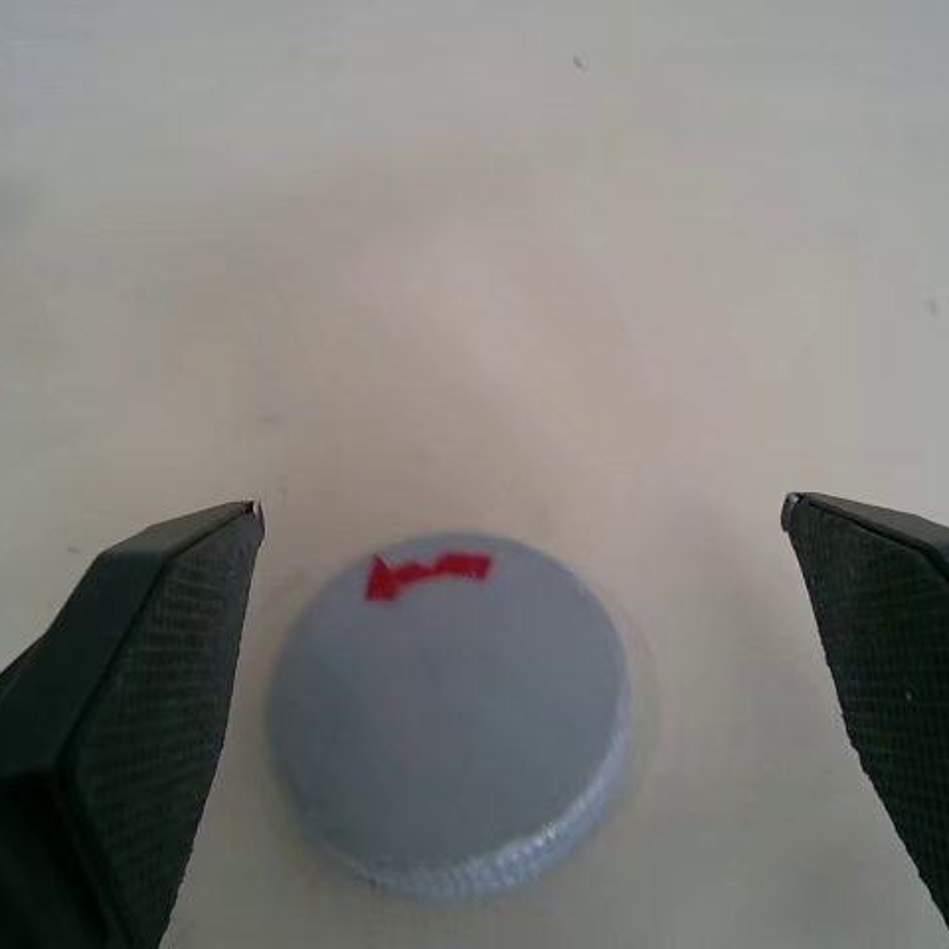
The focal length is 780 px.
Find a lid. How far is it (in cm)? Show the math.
Location: (449, 712)
Edges: (265, 713), (629, 713)
Size in pixels = 629 - 265 = 364 px
True size ≈ 4.7 cm
Depth = focal length × true size / size in pixels = 780 × 4.7 / 364 = 10.1 cm
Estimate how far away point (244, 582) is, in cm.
9.3
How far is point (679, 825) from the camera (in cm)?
9.0
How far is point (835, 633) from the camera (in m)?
0.089
